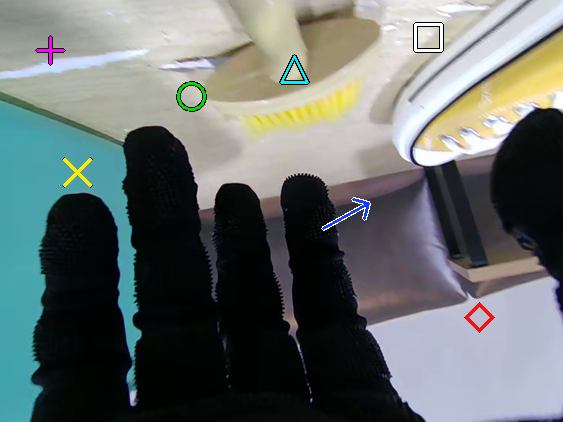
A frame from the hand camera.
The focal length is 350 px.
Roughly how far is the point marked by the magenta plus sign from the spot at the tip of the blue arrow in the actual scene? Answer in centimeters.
50.2 cm

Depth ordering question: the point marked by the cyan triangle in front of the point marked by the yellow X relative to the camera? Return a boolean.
True

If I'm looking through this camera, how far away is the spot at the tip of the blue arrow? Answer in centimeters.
57.5 cm

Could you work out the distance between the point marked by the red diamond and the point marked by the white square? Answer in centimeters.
49.2 cm

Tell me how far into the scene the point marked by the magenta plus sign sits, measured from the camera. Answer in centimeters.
13.2 cm

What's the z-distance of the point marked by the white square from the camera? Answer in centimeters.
20.2 cm

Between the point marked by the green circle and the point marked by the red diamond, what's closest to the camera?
The point marked by the green circle

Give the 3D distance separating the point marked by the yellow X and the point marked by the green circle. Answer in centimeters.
7.8 cm

